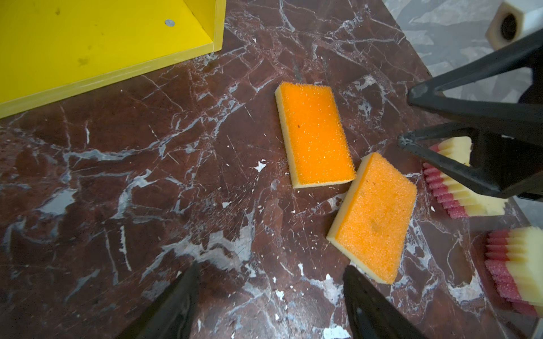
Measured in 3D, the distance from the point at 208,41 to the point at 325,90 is 5.7in.
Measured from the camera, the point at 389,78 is 12.7in away.
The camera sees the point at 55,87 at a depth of 6.0in.
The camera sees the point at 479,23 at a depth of 13.9in.
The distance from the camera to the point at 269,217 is 7.3in.
